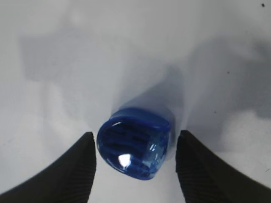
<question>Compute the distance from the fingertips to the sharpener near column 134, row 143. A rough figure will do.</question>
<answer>~6 mm</answer>
